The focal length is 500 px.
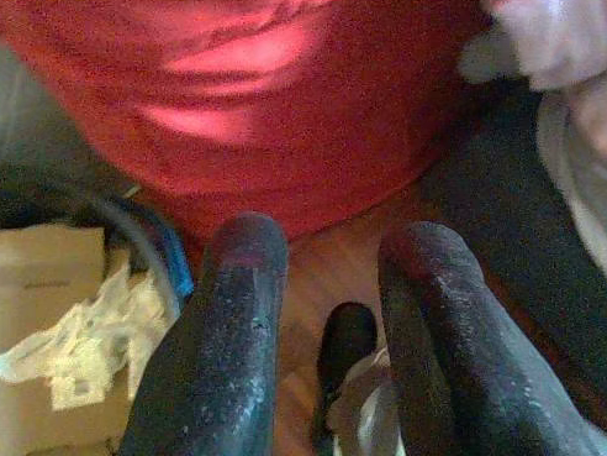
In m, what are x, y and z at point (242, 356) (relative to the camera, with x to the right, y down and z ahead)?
(-0.008, 0.016, 0.062)

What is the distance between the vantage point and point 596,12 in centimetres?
26.4

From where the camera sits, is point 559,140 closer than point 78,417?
Yes

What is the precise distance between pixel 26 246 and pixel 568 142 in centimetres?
49.0

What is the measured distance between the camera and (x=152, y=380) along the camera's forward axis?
0.208 feet

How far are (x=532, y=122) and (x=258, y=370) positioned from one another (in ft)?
1.467

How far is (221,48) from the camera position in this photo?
0.244 meters

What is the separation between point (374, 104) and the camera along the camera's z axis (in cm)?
41.2

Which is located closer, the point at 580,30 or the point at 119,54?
the point at 119,54

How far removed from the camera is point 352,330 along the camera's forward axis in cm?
63.5

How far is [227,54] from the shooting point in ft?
0.826

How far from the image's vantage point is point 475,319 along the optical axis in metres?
0.067

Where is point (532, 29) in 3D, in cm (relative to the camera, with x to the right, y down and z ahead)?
(12.7, -11.0, 27.5)

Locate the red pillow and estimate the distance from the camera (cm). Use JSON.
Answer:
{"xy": [244, 82], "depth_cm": 29.0}

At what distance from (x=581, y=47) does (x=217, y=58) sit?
0.686ft

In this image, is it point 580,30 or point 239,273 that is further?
point 580,30

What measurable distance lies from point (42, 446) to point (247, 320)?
1.707 ft

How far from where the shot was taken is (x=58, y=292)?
488 millimetres
